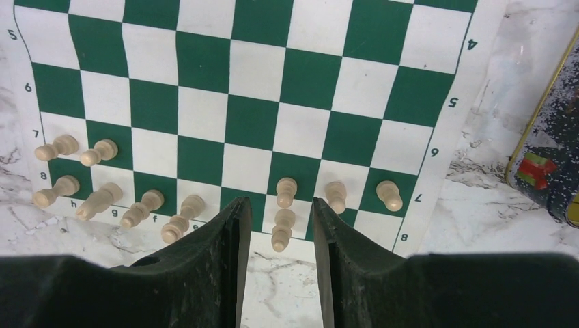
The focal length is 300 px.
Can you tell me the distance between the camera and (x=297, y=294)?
0.275m

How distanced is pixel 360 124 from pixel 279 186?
0.248 feet

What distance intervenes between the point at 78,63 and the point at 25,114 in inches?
2.64

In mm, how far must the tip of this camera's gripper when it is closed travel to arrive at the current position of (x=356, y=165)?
93

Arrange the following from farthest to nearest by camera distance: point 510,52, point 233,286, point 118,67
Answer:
point 118,67, point 510,52, point 233,286

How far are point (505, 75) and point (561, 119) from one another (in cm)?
4.1

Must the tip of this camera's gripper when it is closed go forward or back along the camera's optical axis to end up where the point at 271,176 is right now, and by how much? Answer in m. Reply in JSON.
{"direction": "forward", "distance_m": 0.083}

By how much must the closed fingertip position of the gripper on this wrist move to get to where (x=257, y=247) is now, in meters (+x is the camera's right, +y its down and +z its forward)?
(-0.024, 0.052, 0.109)

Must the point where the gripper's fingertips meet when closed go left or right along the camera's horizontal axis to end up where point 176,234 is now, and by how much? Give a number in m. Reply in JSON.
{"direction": "left", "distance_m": 0.074}

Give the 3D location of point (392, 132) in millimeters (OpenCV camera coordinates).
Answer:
(72, -23, 211)

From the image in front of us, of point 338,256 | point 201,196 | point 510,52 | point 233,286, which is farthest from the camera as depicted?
point 201,196

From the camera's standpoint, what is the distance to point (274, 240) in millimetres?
207

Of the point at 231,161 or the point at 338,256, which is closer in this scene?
the point at 338,256

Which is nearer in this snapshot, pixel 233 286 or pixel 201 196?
pixel 233 286

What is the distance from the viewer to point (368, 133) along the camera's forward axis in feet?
0.697

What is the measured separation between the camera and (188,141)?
0.744 ft

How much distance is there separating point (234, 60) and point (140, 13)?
0.069 meters

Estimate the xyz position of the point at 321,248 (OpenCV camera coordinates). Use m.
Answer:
(0.011, 0.029, 0.104)

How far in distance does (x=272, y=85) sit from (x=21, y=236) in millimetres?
283

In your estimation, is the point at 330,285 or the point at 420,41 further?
the point at 420,41

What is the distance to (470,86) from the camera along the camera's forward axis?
0.194 metres

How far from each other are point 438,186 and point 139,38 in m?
0.239

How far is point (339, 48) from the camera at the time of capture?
0.193 meters

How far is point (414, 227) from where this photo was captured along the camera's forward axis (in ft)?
0.779

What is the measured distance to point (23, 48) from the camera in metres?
0.212

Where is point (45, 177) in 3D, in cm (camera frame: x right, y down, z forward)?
(-21.1, 1.0, 25.2)

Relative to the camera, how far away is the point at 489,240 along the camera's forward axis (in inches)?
9.37
